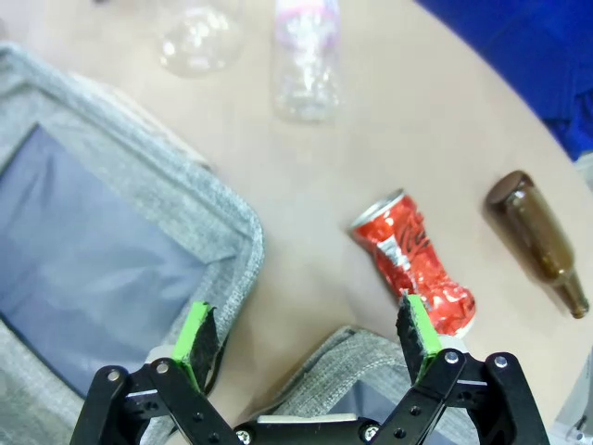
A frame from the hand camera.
What's the extra depth of the point at (330, 298) beyond the point at (471, 387)?
(1) 7.0 inches
(2) 11.4 inches
(3) 2.6 inches
(4) 4.3 inches
Answer: (1) 7.0 inches
Is the point at (260, 152) less than 5 inches away from where the picture was taken?
(1) Yes
(2) No
Answer: (2) No
what depth is the crushed shiny red can at (414, 267) at
(1) 9.3 inches
(2) 4.5 inches
Answer: (1) 9.3 inches
the depth at the point at (195, 69)?
(1) 10.6 inches
(2) 6.9 inches
Answer: (1) 10.6 inches
